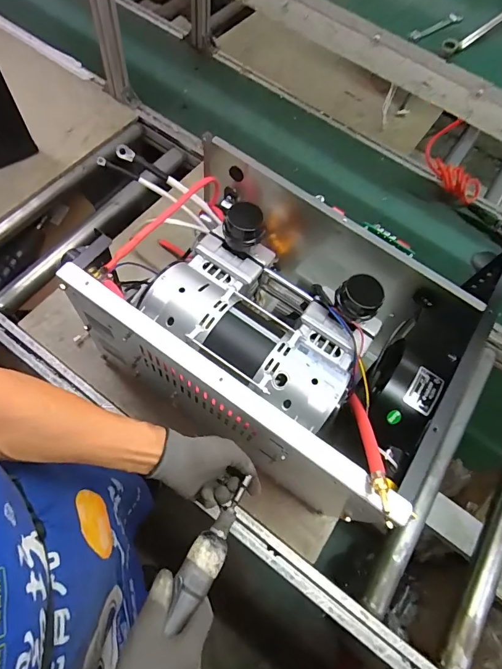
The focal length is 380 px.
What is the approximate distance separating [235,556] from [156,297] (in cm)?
115.3

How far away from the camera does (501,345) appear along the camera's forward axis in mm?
890

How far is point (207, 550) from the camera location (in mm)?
458

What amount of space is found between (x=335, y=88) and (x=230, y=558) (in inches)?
63.01

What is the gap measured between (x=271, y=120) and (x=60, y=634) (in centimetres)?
123.2

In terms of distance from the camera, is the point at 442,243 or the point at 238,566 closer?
the point at 442,243

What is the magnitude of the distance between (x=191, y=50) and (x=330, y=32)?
776 mm

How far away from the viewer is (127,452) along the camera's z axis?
1.455 feet

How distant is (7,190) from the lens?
841 mm

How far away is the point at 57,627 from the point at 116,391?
417 millimetres

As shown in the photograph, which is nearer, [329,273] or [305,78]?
[329,273]

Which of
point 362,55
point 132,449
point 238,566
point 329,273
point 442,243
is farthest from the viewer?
point 238,566

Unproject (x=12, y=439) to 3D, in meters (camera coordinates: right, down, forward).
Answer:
(-0.232, 0.101, 0.366)

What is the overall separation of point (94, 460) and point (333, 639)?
1149mm

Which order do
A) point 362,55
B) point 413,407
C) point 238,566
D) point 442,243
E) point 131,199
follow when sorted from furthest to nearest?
1. point 238,566
2. point 442,243
3. point 131,199
4. point 362,55
5. point 413,407

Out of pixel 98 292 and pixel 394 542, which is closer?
pixel 98 292

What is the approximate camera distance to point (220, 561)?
45.8 centimetres

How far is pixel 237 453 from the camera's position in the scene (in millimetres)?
496

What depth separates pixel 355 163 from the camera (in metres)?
1.079

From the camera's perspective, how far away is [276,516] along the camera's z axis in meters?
0.672

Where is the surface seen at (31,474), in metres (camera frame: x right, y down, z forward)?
(-0.237, 0.151, 0.409)

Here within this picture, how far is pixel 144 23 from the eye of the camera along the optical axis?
1249 millimetres

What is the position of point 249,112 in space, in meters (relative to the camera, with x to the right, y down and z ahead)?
(-0.006, -0.672, 1.139)
